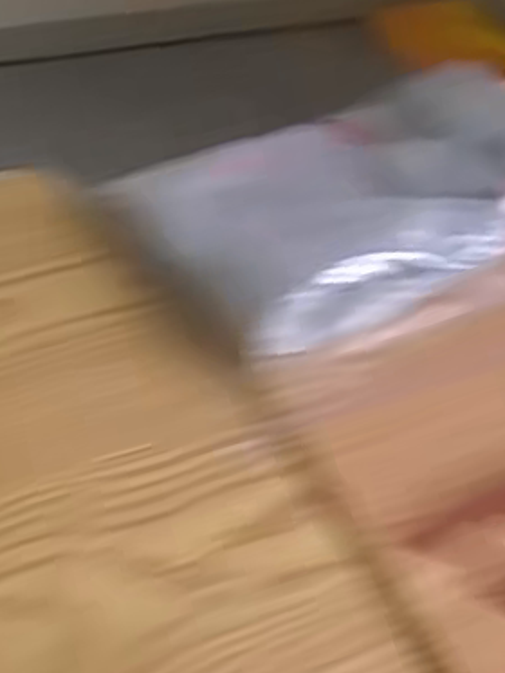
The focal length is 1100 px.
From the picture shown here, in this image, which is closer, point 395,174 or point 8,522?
point 8,522

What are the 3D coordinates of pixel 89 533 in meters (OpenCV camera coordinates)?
(-0.073, 0.088, 0.500)

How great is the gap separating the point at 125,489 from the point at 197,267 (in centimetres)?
14.2

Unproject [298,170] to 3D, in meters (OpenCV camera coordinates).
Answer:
(0.027, -0.098, 0.642)

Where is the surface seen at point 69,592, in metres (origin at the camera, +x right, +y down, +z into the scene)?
(-0.078, 0.109, 0.481)

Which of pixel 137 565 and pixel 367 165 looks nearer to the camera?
pixel 137 565

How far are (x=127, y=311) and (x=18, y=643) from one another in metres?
0.21

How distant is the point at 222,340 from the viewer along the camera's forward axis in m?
0.60

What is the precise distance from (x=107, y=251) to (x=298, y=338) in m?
0.13

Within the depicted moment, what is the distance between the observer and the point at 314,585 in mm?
485

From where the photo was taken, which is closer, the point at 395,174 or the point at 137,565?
the point at 137,565

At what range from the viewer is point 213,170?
25.17 inches

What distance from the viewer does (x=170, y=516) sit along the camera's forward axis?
51.3 cm

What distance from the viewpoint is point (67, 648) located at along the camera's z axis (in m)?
0.47

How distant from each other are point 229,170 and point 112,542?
240mm

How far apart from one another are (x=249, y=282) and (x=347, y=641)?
0.20 meters

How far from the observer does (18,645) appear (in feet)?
1.53

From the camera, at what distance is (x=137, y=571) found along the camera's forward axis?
0.49 metres

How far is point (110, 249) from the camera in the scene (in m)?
0.62

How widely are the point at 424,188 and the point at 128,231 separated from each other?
0.17 m

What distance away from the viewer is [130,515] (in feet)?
1.68
